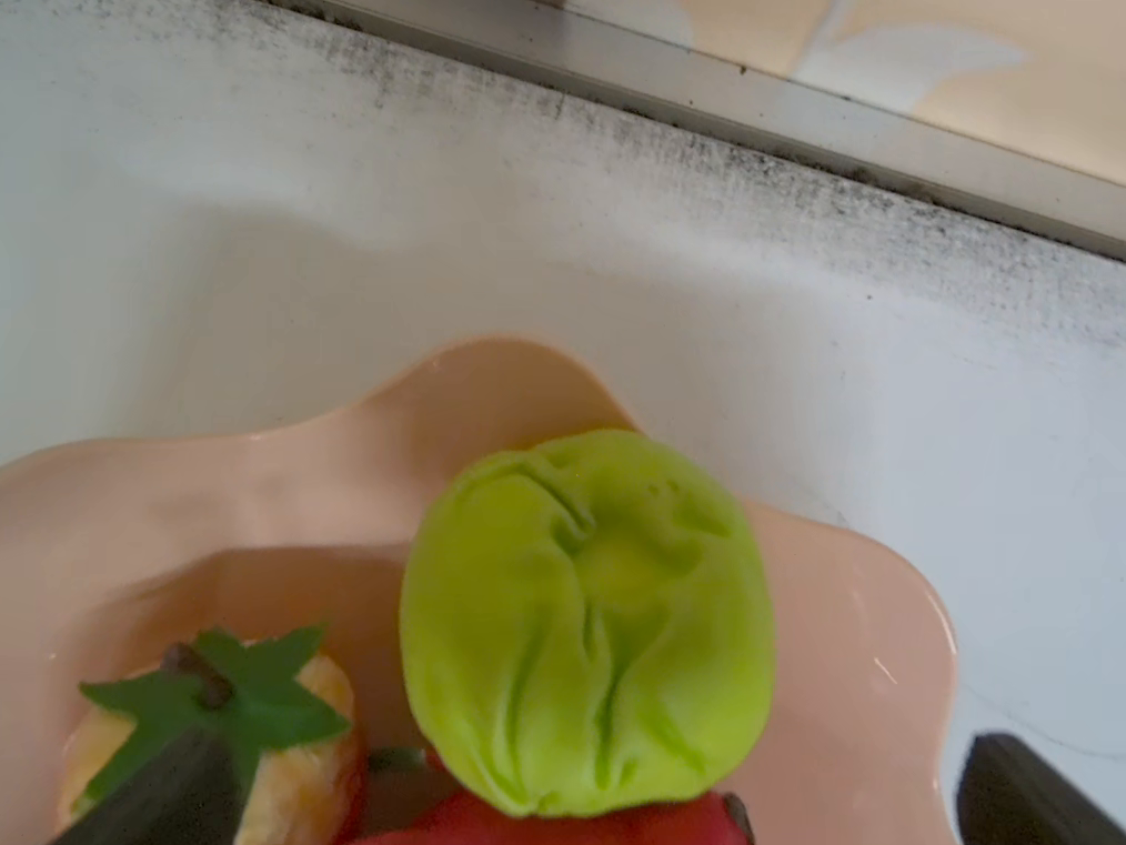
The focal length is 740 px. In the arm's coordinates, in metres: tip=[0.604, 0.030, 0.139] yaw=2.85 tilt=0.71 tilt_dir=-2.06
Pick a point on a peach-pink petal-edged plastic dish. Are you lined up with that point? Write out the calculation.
Peach-pink petal-edged plastic dish: pixel (119, 542)
Going straight down, the gripper lands at: (573, 744)
Error right in the image ~ -0.085 m
Error up in the image ~ 0.028 m
Image right, in the arm's axes = (cos(yaw), sin(yaw)) = (cos(2.85), sin(2.85)) = (-0.958, 0.287)
Image up, in the arm's axes = (-sin(yaw), cos(yaw)) = (-0.287, -0.958)
Move = error right * image right + error up * image up = -0.085 * (-0.958, 0.287) + 0.028 * (-0.287, -0.958) = (0.073, -0.051) m
Target = tip + move = (0.604, 0.030) + (0.073, -0.051) = (0.677, -0.021) m
Length of the move = sqrt(0.073**2 + (-0.051)**2) = 0.089 m
Lined up (within 0.02 m)? 0.089 >= 0.02, so no
